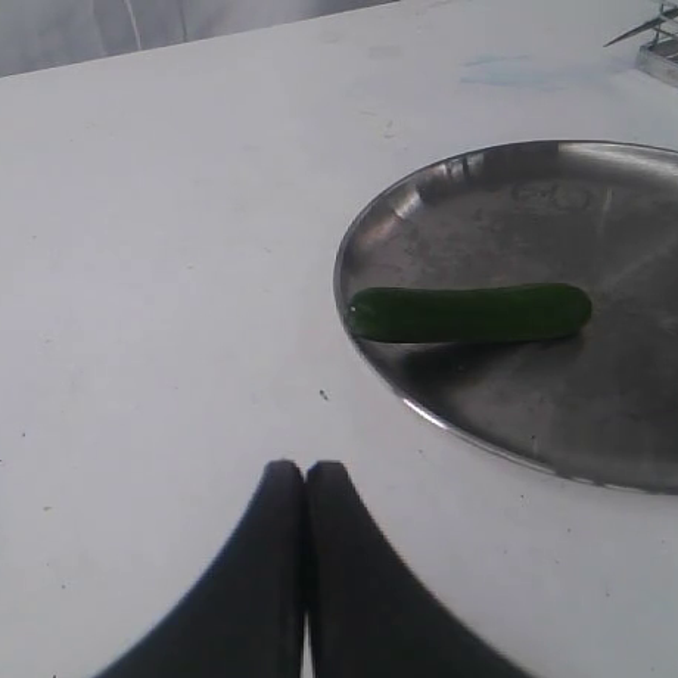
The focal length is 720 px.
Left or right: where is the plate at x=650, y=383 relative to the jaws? Right
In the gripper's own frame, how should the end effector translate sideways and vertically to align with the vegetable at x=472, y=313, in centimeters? Right by 7.6 cm; down by 3.6 cm
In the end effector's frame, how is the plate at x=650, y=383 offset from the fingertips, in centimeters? Right by 14.6 cm; down by 5.8 cm; forward by 17.3 cm
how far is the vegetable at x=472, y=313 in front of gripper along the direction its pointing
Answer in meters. 0.197 m
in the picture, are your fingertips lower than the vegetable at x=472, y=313 Yes
